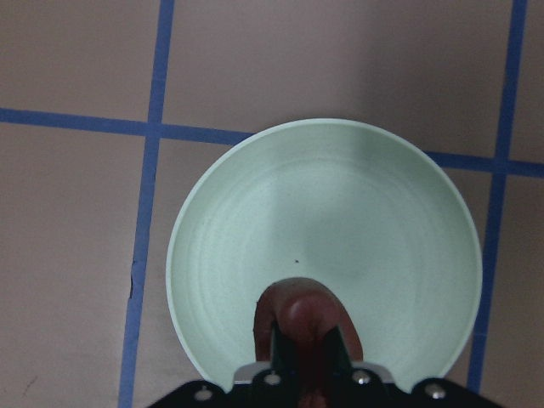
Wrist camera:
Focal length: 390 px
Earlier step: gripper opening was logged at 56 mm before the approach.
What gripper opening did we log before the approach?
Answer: 56 mm
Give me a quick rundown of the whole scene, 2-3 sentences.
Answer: A pale round plate sits on a brownish surface crossed by blue lines in a grid. A dark reddish-brown rounded object is over the lower part of the plate, close to the gripper. The black gripper hardware with shiny screw heads runs along the bottom edge.
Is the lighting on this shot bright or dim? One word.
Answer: Dim
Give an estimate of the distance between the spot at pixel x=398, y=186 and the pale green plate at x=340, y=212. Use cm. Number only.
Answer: 4.2
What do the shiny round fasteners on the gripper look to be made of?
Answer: Metal, by the look of them
